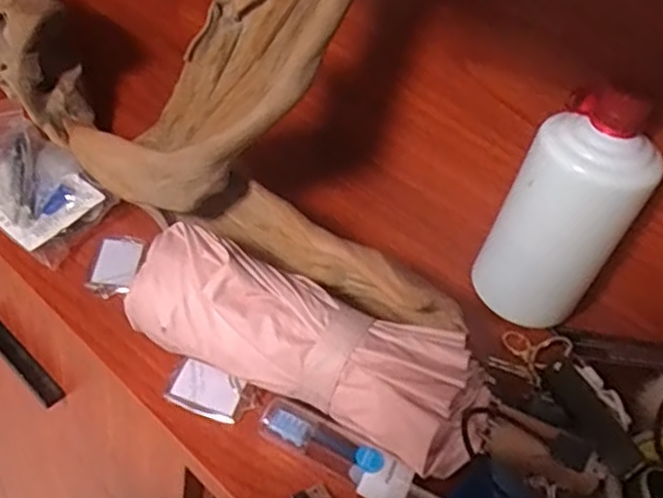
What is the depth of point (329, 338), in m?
0.380
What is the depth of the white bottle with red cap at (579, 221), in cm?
46.1
